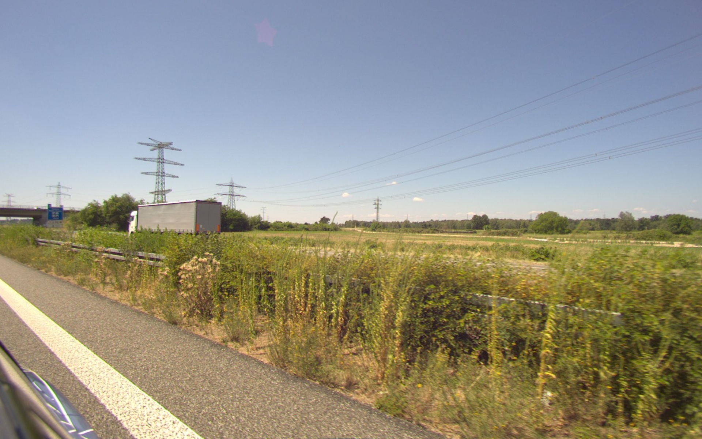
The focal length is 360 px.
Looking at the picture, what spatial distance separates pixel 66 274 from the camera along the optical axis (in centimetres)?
1052

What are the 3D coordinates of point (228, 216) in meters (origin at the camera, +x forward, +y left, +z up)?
(32.95, 10.55, 0.12)

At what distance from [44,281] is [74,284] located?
3.86ft

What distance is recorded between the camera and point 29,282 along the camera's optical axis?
957cm

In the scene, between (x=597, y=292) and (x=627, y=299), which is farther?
(x=627, y=299)

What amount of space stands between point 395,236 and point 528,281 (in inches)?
55.0

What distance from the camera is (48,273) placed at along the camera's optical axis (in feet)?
37.4

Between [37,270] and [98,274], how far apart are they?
11.7ft

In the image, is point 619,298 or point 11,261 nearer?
point 619,298

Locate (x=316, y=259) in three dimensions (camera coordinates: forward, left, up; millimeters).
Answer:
(6076, 493, -666)

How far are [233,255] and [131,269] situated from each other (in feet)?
15.3

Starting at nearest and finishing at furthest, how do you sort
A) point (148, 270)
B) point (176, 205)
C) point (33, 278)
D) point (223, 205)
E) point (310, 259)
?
point (310, 259)
point (148, 270)
point (33, 278)
point (223, 205)
point (176, 205)

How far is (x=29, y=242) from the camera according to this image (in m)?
18.5

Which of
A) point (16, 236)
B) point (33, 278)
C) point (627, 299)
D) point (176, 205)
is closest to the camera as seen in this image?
point (627, 299)

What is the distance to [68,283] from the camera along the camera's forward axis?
928 cm

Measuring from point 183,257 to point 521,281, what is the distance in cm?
658

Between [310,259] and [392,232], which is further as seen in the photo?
[310,259]

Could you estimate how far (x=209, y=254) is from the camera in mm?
6912

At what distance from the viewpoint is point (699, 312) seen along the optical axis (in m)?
2.54

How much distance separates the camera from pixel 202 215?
105 feet

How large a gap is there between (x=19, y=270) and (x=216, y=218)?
1996cm

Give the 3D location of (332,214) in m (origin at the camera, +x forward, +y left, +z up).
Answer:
(4.30, 0.15, 0.05)

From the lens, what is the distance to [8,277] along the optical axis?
10.4 metres
